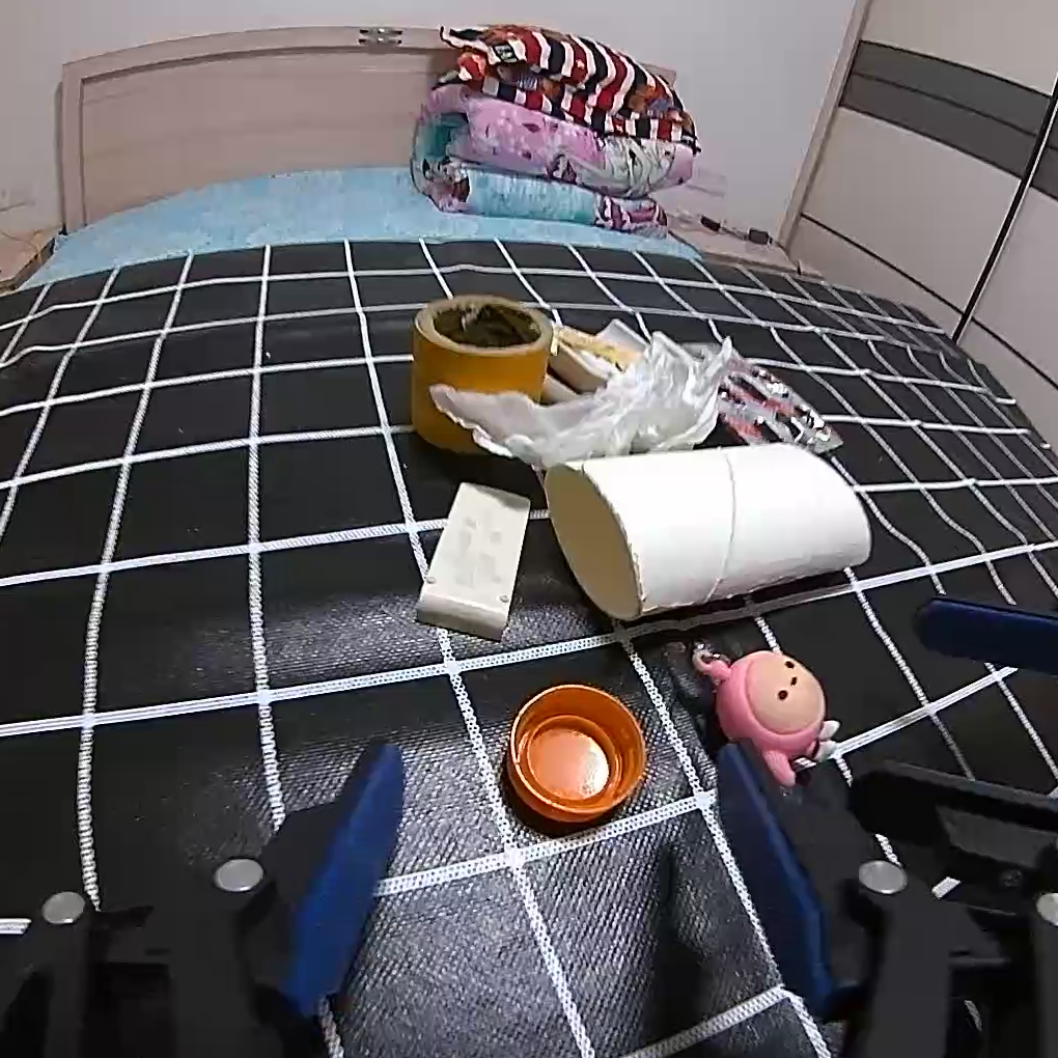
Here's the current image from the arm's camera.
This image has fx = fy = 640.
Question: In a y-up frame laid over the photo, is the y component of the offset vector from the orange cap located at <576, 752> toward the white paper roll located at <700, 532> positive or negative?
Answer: positive

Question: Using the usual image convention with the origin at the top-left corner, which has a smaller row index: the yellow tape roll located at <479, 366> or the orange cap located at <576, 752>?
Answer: the yellow tape roll

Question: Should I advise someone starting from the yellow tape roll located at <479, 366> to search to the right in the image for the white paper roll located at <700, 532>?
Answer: yes

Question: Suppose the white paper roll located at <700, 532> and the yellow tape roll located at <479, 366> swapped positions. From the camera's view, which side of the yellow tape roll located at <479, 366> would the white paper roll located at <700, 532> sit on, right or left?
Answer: left

